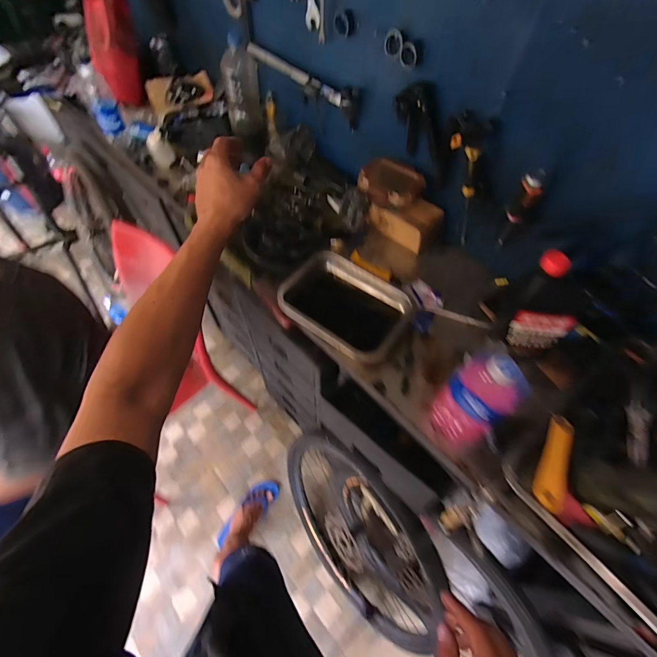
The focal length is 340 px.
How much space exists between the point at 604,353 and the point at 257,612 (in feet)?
2.263

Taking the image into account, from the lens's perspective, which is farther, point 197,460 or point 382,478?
point 197,460

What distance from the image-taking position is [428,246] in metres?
0.813

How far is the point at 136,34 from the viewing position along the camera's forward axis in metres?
1.179

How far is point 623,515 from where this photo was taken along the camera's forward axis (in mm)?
454

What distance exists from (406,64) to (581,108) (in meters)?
0.314

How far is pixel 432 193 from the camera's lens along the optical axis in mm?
769

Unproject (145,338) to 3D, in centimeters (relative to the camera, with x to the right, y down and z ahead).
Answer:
(-18.1, 1.0, 34.1)

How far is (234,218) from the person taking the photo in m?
0.442

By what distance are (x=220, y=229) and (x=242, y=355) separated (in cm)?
125.0

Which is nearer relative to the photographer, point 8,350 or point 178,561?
point 8,350

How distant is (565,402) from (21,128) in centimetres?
295.3

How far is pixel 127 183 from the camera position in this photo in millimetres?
1462

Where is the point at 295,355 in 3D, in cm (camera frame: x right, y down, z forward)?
(-8.7, 7.0, 90.2)

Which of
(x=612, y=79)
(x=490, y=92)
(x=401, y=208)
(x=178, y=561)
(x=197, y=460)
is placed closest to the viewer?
(x=612, y=79)

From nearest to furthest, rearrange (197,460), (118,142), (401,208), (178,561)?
(401,208) → (118,142) → (178,561) → (197,460)

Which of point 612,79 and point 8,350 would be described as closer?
point 612,79

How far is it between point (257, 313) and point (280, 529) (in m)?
0.833

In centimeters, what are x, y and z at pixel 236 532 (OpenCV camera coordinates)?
(-31.6, 70.4, 118.9)

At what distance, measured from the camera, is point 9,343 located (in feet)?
1.922

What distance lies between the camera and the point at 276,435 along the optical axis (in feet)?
4.681

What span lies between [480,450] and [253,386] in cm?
115.3

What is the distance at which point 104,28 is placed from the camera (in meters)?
1.029
